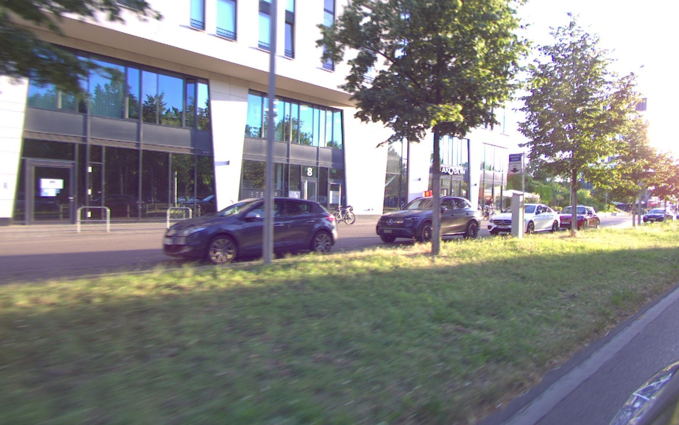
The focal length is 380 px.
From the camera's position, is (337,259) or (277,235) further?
(277,235)

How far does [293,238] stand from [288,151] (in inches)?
541

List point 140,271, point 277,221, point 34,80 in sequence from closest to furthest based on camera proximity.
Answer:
point 34,80 → point 140,271 → point 277,221

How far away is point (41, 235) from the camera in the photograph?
1177 centimetres

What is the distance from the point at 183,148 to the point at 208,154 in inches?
49.1

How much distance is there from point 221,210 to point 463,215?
8.82 metres

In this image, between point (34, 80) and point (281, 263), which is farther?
point (281, 263)

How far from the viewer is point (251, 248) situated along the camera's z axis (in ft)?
27.3

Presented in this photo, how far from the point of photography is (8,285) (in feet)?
16.7

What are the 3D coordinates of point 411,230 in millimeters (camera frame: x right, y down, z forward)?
(2300, 551, 12182)

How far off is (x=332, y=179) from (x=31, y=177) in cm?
1496

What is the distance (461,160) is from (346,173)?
13849 millimetres

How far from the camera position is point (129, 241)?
1129 cm

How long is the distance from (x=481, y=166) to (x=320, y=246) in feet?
98.5

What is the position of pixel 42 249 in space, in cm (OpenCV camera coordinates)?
(-729, 88, 937)

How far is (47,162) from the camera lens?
14890 millimetres

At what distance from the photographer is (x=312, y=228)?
9.37 m

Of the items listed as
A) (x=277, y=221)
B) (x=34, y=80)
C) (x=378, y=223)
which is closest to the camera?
(x=34, y=80)

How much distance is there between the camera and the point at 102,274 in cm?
599

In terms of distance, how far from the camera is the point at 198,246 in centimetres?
762

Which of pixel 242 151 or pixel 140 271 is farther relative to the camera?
pixel 242 151

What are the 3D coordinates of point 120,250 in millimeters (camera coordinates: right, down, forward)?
(-5569, 932, 9697)

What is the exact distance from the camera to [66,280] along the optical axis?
18.1 ft
